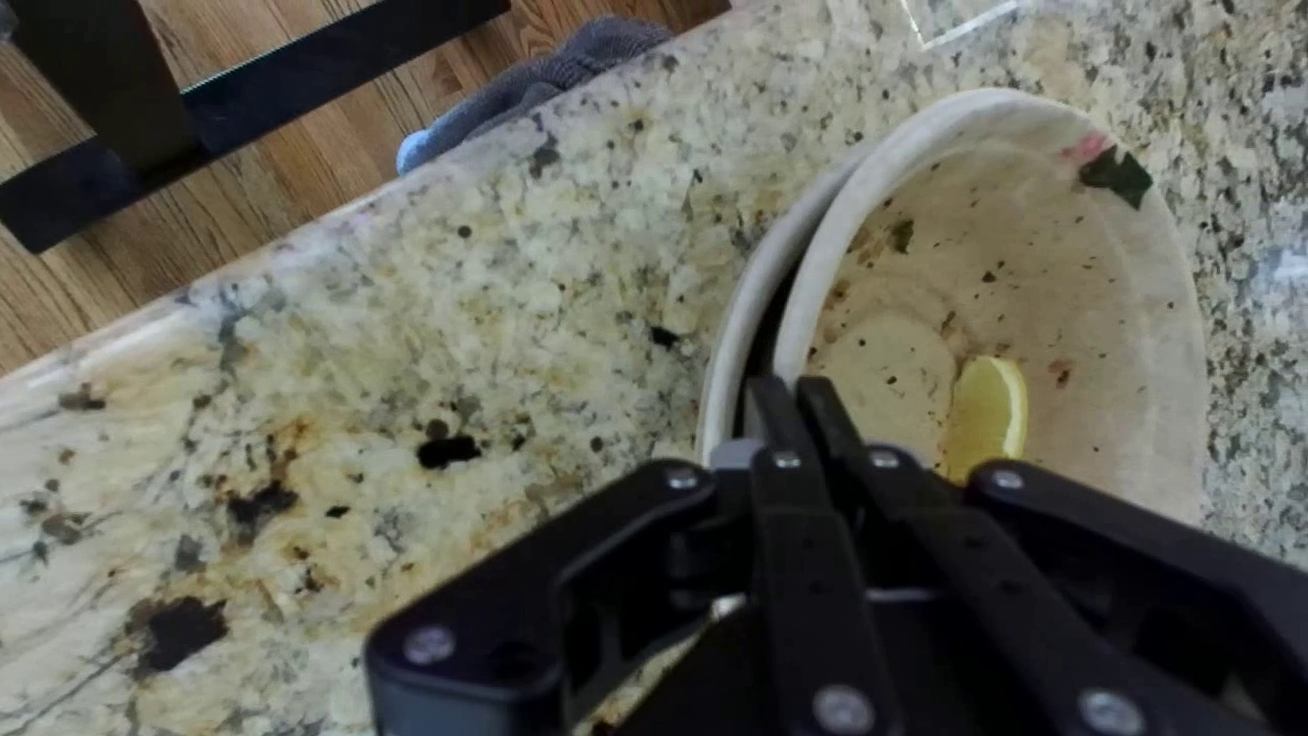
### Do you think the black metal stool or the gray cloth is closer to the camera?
The gray cloth is nearer the lens.

